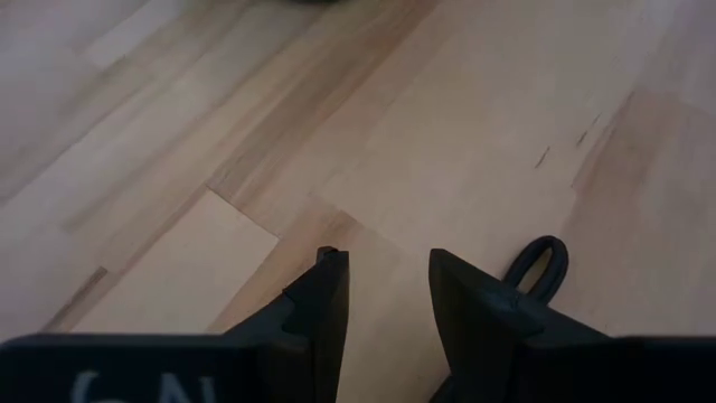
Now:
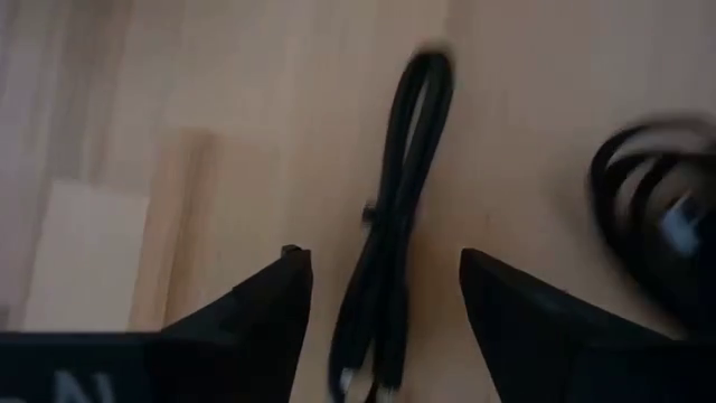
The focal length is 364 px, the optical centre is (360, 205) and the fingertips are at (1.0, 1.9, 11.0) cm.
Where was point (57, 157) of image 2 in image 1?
[223, 175]
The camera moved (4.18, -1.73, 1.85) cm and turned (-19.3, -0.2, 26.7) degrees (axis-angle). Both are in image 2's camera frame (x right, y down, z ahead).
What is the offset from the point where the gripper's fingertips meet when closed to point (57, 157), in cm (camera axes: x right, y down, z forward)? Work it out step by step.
Same point in image 1: (223, 175)
Lens distortion: small
Without the rotation = (223, 175) rotated by (19.3, 0.2, -26.7) degrees = (189, 119)
Parallax in x = 189 - 57 = 132 px
Pixels from centre = 189 - 360 = -171 px
Depth = (focal length * move right - pixels from centre * move ahead) / parallax = (364 * 4.18 - (-171) * 1.85) / 132 = (1521.52 - (-316.35)) / 132 = 1837.87 / 132 = 13.9 cm
Right of the camera: about -11.8 cm
Down from the camera: about -1.9 cm
Offset = (right, down, depth) - fingertips = (-11.8, -1.9, 13.9) - (1.0, 1.9, 11.0) = (-12.8, -3.8, 2.9) cm
Between the fingers? no
